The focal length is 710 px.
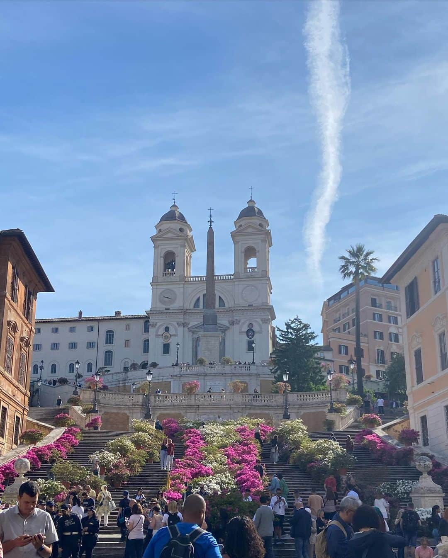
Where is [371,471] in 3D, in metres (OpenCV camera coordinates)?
(6.09, 7.95, 29.41)

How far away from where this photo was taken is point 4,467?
2952 centimetres

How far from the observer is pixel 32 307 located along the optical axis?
41375 millimetres

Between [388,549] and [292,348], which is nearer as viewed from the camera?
[388,549]

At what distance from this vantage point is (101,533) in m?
22.7

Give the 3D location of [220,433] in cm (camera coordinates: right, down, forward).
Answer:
(-20, 785, 3616)

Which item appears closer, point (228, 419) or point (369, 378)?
point (228, 419)

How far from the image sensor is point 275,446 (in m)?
32.6

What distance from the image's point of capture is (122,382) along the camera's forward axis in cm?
7650

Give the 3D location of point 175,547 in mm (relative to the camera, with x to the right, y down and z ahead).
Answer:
(-440, 2444, 6484)

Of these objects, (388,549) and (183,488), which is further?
(183,488)

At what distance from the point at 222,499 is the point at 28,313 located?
2088cm

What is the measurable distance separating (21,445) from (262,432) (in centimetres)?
1243

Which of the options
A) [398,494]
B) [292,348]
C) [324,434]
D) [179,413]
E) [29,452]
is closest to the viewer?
[398,494]

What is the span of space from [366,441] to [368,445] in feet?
0.84

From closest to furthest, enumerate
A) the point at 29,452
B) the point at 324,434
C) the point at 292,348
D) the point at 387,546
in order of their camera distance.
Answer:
1. the point at 387,546
2. the point at 29,452
3. the point at 324,434
4. the point at 292,348

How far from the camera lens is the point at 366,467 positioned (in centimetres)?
3088

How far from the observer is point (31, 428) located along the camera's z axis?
38562 millimetres

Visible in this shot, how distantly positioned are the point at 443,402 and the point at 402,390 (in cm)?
3511

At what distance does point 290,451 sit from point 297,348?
114 ft

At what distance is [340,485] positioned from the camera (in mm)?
26812

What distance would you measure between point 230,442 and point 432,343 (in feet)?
34.8

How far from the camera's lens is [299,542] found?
1647 cm
